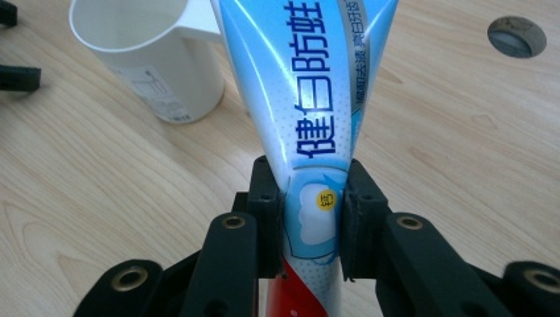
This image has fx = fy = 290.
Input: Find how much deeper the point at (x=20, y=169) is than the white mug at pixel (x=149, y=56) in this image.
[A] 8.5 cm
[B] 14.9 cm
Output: [A]
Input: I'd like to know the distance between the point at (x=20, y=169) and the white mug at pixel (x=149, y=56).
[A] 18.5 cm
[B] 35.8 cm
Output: [A]
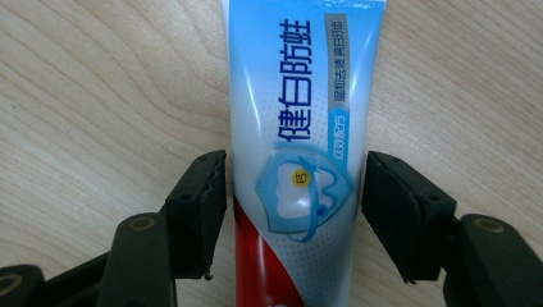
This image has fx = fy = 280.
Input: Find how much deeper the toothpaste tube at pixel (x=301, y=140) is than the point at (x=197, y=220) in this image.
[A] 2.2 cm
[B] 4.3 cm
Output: [A]
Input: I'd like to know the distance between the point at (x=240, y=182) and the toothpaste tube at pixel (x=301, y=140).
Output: 2.3 cm
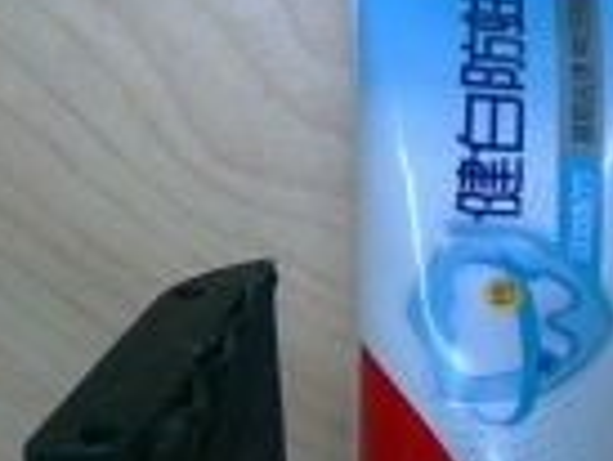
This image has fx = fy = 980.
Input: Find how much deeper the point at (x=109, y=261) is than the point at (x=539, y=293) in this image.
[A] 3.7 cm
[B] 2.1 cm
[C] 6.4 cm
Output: [A]
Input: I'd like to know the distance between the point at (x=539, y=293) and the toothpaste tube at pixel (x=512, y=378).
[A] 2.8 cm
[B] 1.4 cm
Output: [B]
